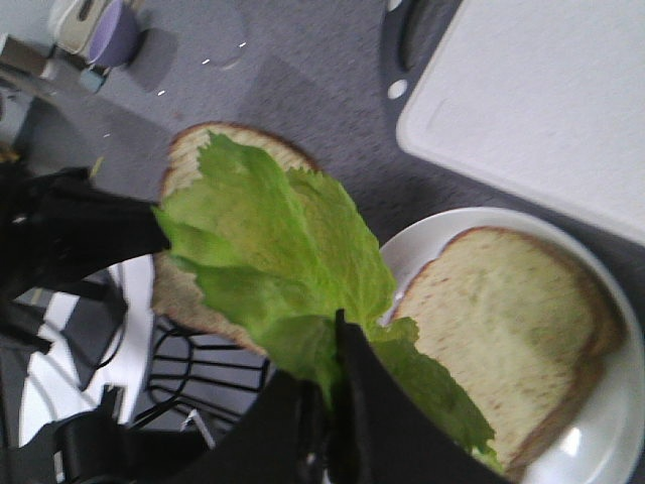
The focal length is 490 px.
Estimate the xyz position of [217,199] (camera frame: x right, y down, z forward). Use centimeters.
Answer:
(-2.2, -0.7, 10.5)

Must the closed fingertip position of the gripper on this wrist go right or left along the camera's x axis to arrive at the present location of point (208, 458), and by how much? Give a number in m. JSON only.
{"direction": "left", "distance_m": 0.018}

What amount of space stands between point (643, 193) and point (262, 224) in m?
0.23

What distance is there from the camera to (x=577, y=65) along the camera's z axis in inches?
11.79

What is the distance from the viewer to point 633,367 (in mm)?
222

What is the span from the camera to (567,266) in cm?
24.6

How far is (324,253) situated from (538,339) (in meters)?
0.17

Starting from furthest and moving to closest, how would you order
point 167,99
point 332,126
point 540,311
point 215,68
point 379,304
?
1. point 167,99
2. point 215,68
3. point 332,126
4. point 540,311
5. point 379,304

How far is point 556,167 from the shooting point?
287mm

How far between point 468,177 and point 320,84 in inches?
8.48

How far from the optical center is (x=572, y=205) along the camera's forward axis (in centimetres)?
27.4

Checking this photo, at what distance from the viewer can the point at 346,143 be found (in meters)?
0.43

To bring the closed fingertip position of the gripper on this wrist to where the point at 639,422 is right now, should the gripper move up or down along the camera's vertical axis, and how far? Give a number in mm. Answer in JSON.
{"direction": "down", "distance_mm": 49}

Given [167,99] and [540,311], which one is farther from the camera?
[167,99]

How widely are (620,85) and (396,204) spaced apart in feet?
0.51

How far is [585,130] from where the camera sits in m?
0.28

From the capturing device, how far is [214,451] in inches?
2.70

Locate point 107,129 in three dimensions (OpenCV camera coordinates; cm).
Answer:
(-38.3, -18.2, 90.3)

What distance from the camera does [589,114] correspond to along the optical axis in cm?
28.4

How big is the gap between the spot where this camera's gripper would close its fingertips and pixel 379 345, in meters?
0.02

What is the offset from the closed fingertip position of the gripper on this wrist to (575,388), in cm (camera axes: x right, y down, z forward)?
(11.5, 4.1, 11.3)

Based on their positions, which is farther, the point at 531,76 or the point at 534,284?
the point at 531,76

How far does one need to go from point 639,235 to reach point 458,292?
0.307 feet

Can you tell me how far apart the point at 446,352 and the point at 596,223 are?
104mm

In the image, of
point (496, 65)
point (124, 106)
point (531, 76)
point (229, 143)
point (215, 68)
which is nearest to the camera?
point (229, 143)

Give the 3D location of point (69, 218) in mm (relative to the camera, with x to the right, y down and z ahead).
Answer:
(-143, -7, 286)

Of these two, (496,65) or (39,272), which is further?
(496,65)
